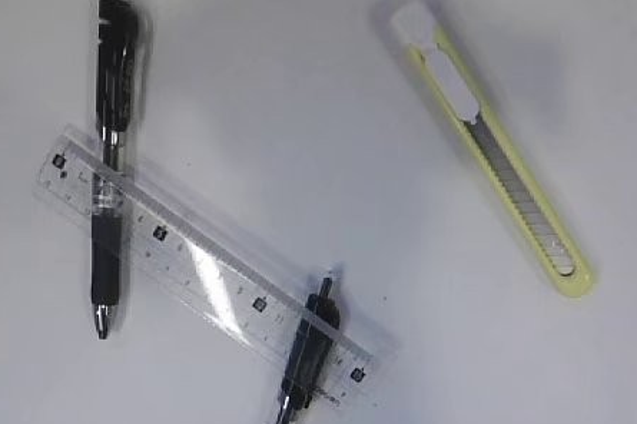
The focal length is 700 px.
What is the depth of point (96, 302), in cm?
30.1
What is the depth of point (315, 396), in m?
0.30
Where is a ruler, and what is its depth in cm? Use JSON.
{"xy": [172, 244], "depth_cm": 28.9}
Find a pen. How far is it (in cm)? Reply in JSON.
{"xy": [119, 26], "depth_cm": 27.5}
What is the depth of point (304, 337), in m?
0.29
